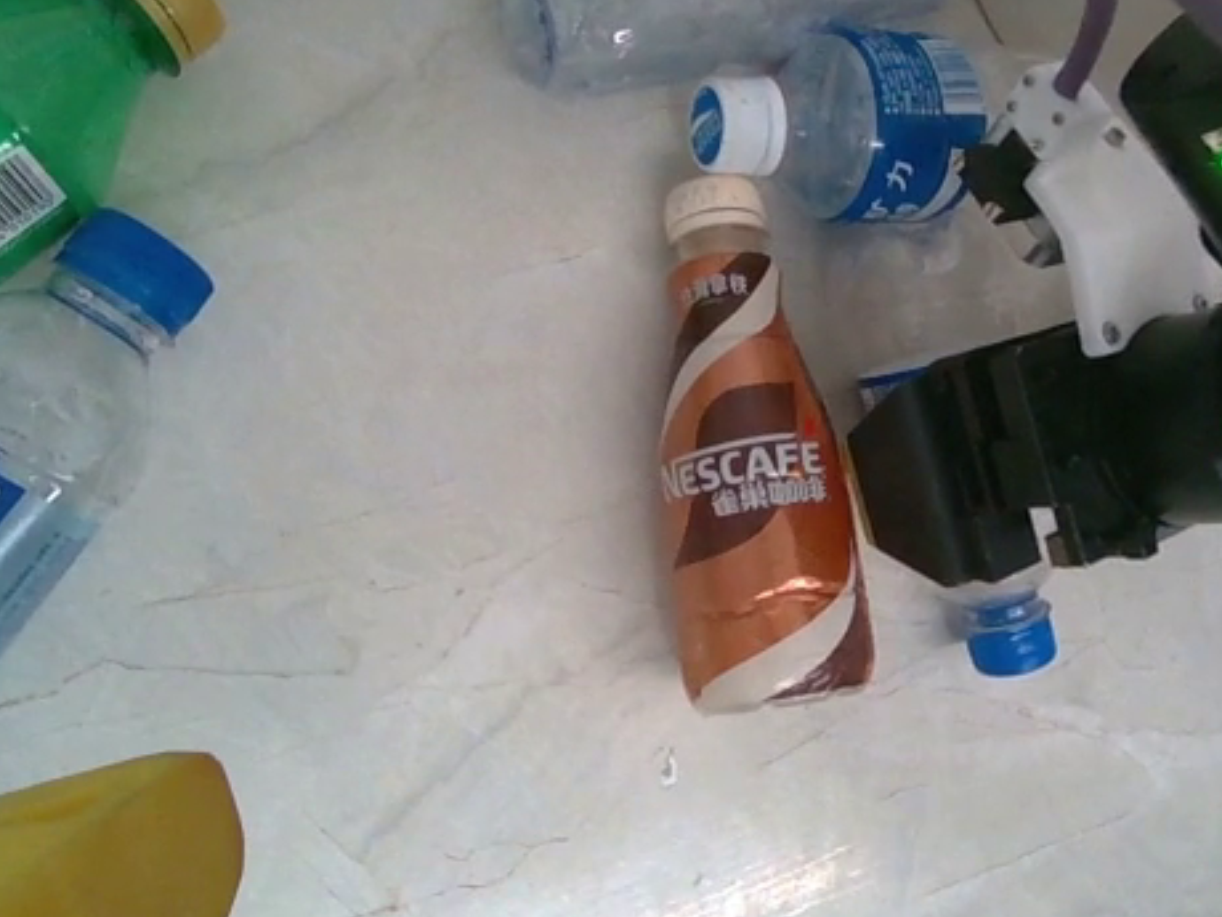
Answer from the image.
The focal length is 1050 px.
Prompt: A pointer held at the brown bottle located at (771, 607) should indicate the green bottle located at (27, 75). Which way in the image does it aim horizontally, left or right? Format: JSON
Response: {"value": "left"}

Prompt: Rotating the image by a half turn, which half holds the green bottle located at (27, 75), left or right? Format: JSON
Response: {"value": "right"}

